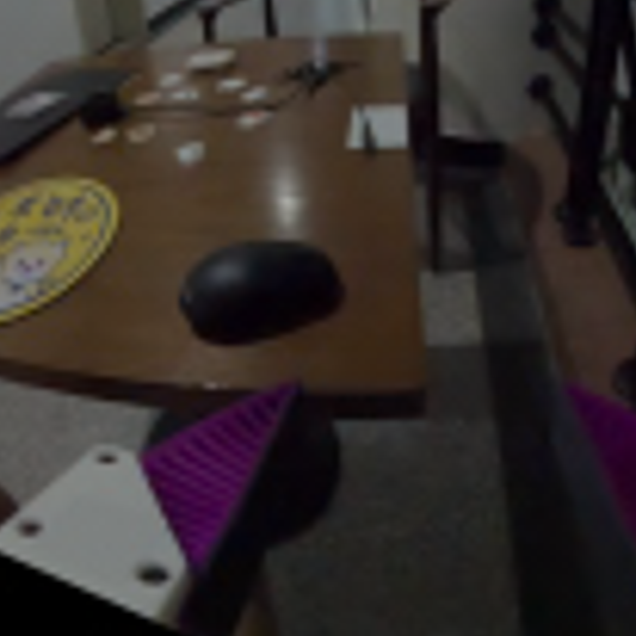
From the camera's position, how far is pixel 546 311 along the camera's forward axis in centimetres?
123.4

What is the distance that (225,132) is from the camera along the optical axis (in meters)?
0.579

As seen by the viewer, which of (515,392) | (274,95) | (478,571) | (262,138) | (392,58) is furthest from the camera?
(515,392)

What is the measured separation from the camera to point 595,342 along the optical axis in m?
1.069

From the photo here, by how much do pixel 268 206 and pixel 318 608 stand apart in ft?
2.570

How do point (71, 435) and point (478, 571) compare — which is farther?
point (71, 435)

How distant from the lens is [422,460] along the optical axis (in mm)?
1117

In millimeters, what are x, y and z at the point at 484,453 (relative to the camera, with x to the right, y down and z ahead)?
(341, 304, 1104)

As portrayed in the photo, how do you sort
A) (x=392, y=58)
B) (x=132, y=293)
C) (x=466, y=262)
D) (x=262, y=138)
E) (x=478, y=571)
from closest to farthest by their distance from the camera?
1. (x=132, y=293)
2. (x=262, y=138)
3. (x=392, y=58)
4. (x=478, y=571)
5. (x=466, y=262)

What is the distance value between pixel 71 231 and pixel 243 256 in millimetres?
217

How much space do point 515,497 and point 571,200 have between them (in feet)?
2.496

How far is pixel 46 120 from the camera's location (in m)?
0.647

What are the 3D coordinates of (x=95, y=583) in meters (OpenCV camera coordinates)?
(-0.036, 0.043, 0.070)

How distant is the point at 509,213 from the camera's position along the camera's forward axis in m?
1.697

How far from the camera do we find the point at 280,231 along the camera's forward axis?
0.437m

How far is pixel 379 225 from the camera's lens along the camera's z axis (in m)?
0.429

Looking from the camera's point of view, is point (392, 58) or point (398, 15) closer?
point (392, 58)

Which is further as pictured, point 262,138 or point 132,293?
point 262,138

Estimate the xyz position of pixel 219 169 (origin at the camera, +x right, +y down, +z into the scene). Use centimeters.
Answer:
(-10.1, -14.2, 51.8)

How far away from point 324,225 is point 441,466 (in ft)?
2.659

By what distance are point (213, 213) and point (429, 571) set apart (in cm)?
79.7

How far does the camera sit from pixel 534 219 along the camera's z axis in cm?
141.7

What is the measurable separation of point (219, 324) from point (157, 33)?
164.69 inches
